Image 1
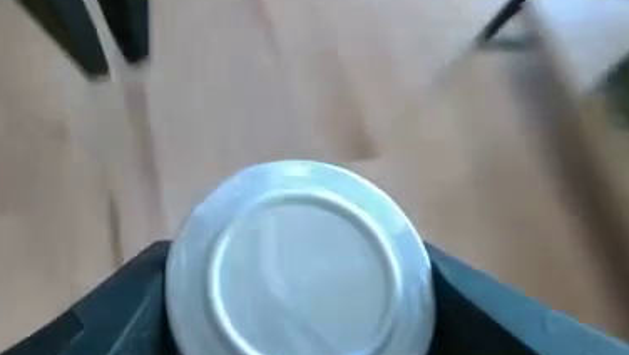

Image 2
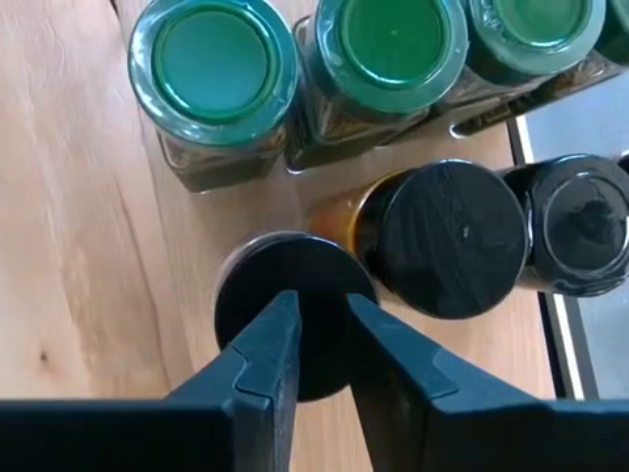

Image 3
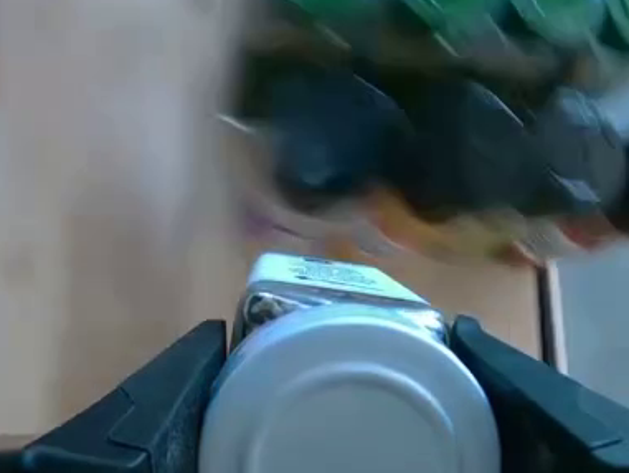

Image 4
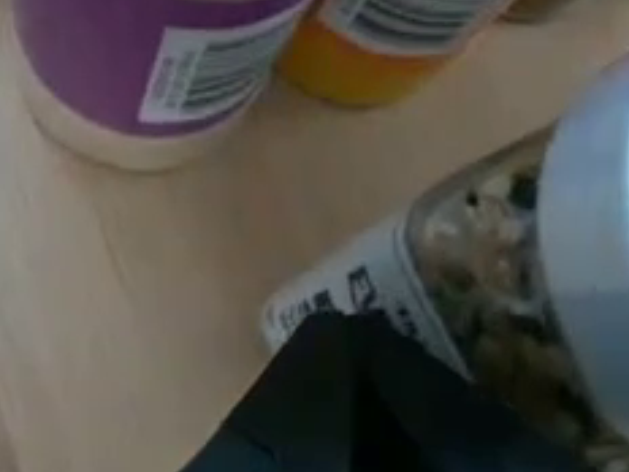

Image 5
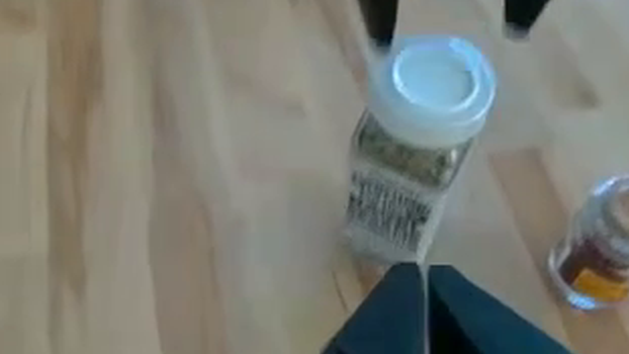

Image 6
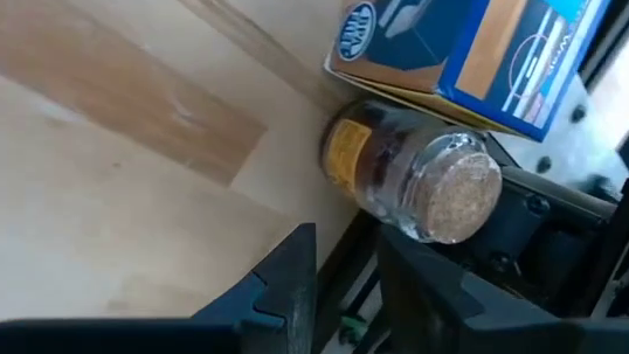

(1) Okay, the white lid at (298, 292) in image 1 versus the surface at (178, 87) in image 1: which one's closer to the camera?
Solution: the white lid at (298, 292) in image 1
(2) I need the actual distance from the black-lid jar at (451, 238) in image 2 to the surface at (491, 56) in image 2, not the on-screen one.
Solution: approximately 5.2 cm
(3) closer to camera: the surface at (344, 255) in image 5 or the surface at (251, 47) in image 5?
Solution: the surface at (344, 255) in image 5
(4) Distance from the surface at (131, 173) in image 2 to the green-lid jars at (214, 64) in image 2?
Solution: approximately 16.0 cm
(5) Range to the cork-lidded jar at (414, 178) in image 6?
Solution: approximately 11.2 cm
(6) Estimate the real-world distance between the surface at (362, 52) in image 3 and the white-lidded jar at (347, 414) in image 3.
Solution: approximately 16.7 cm
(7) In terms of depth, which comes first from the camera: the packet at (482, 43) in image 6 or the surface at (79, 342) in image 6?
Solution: the surface at (79, 342) in image 6
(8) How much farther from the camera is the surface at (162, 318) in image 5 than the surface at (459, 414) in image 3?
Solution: 21.3 cm
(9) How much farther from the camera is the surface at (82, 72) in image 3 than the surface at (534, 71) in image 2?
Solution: 18.9 cm
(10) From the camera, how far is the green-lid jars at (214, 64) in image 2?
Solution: approximately 10.4 cm
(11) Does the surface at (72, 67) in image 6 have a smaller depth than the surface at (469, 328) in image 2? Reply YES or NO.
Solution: YES
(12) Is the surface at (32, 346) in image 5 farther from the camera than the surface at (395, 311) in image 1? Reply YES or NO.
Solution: YES
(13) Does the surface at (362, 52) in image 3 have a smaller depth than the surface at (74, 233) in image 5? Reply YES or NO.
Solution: YES
